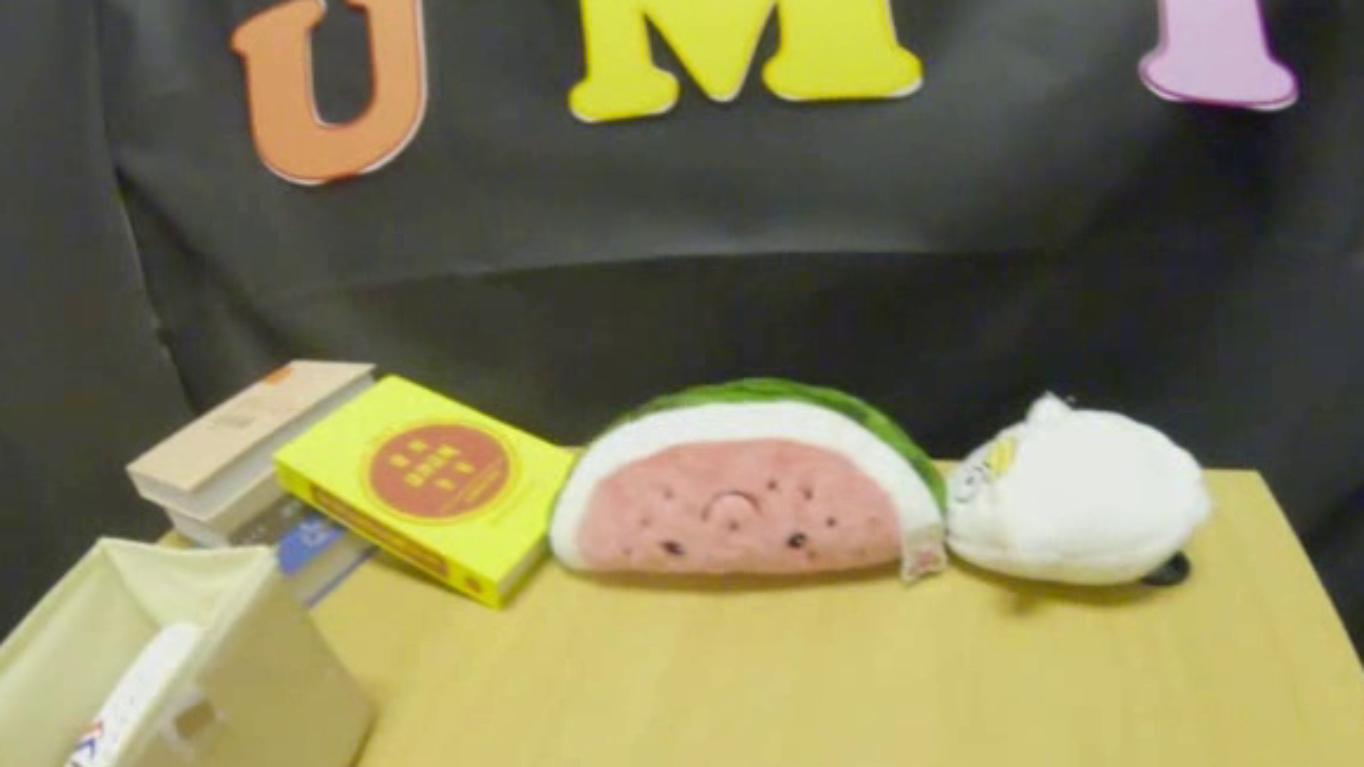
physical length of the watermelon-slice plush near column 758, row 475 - 273 millimeters
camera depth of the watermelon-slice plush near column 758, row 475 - 532 millimeters
